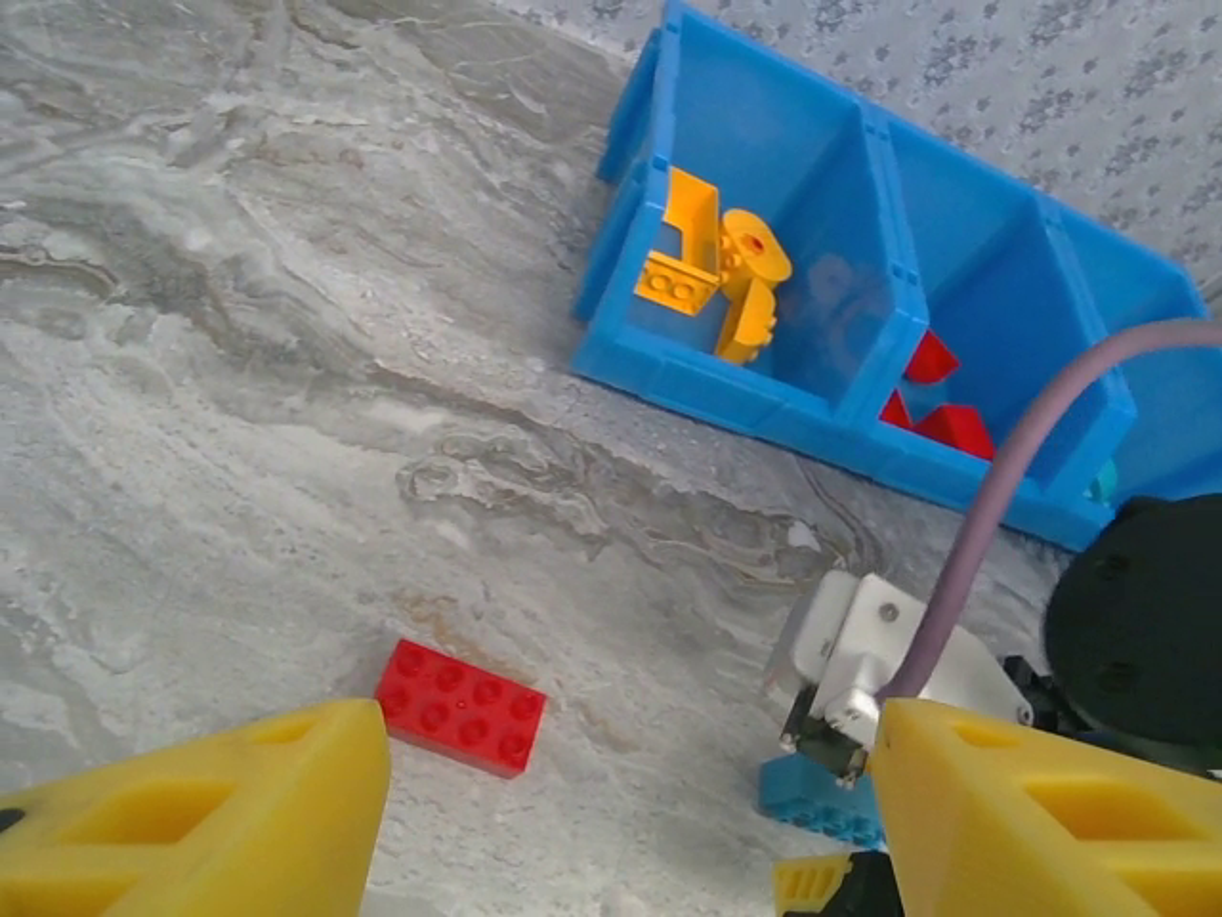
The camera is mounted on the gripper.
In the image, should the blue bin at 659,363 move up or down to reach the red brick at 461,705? Down
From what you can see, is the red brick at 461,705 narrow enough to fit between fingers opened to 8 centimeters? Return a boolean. True
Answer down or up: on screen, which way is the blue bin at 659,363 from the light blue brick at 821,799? Up
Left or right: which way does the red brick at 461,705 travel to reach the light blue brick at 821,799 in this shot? Right
